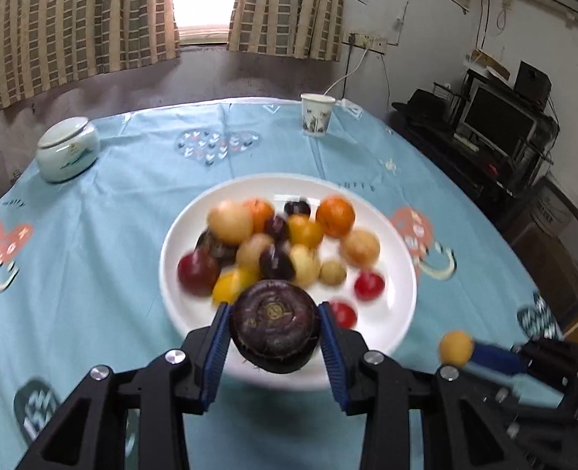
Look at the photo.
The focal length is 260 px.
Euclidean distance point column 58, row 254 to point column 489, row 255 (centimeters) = 62
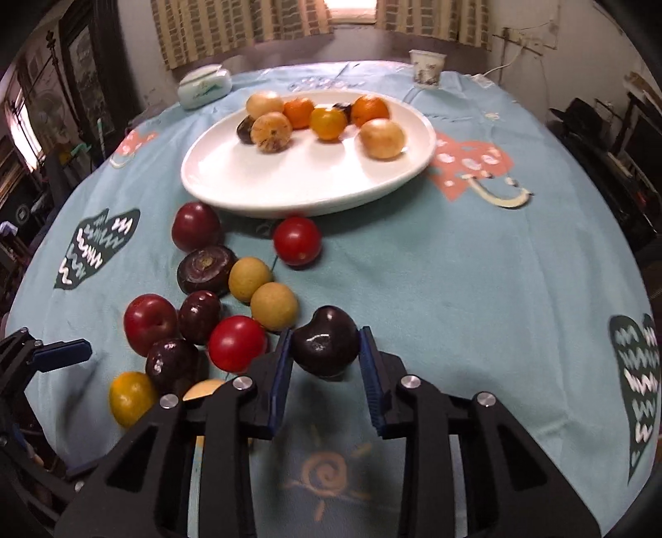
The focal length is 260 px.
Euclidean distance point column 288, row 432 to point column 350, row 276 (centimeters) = 10
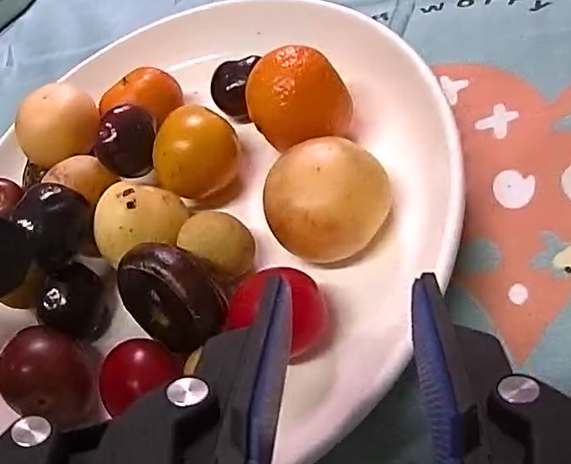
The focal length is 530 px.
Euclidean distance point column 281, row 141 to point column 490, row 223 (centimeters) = 9
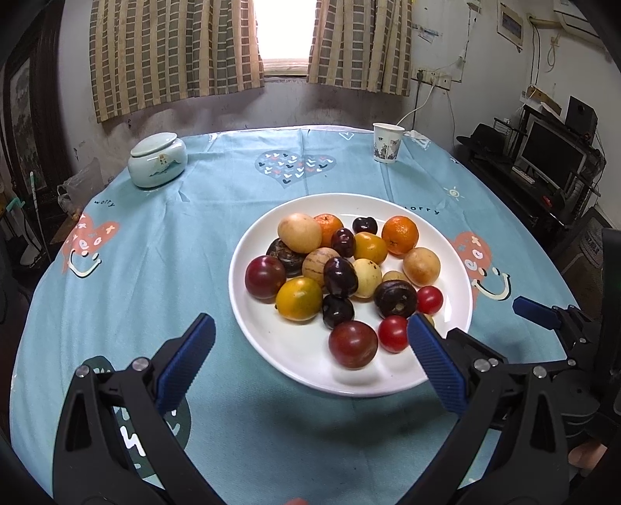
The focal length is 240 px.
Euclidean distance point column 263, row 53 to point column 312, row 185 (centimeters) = 89
